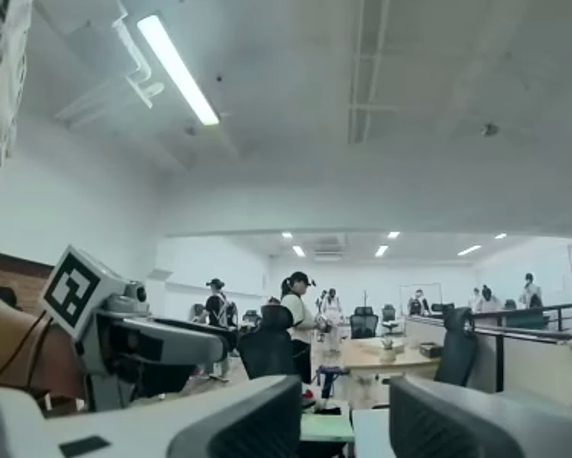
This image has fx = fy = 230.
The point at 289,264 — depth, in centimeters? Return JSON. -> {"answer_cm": 474.1}
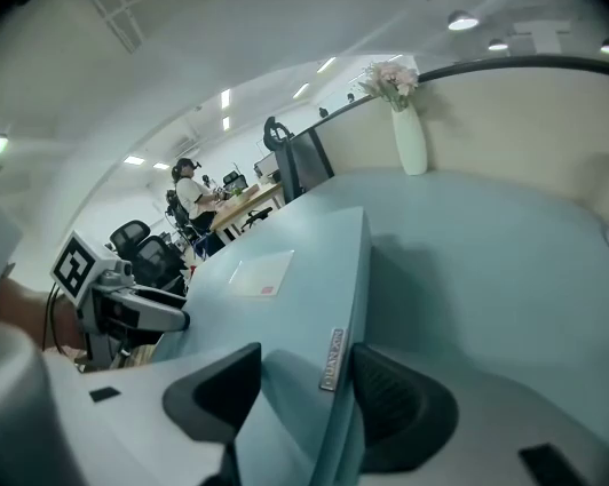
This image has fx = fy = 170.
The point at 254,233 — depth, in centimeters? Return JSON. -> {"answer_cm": 60.9}
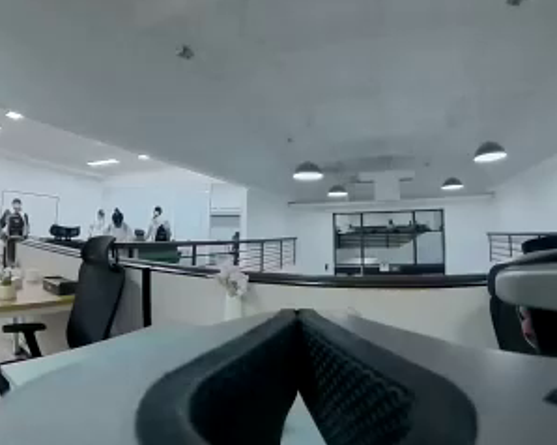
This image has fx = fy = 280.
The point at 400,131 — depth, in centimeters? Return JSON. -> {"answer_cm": 518.1}
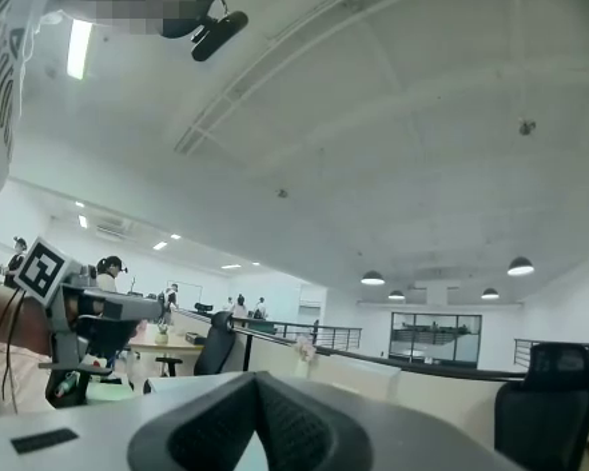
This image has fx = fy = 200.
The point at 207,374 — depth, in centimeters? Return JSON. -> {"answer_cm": 122.6}
